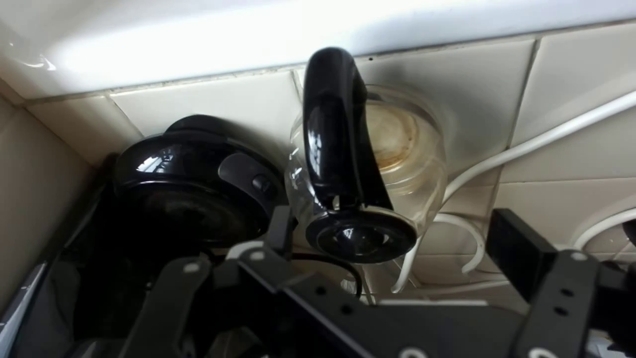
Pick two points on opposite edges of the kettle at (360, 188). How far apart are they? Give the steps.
Physical size ≈ 12.2 cm
Endpoints: (343, 260), (385, 86)
Apparent size = √((385 - 343)² + (260 - 86)²) = 179 px
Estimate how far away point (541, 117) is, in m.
0.268
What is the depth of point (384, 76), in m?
0.251
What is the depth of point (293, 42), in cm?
23.6
